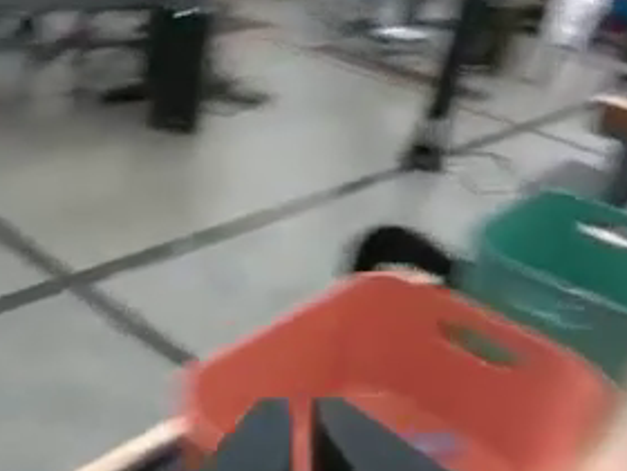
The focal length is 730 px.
Query: The spot at pixel (359,140) is how far from the camera?
Result: 3.93 m.
Query: Depth-wise, the spot at pixel (59,41) or the spot at pixel (119,189): which comes first?
Result: The spot at pixel (119,189).
Query: closest to cam between the spot at pixel (379,178) and the spot at pixel (354,447)?
Result: The spot at pixel (354,447).
Query: Report the point-to-point distance between the spot at pixel (119,189) and the spot at pixel (359,140).
Result: 1.54 m.
Query: Distance from the spot at pixel (5,39) to the spot at pixel (354,447)?
Result: 3.97 m.
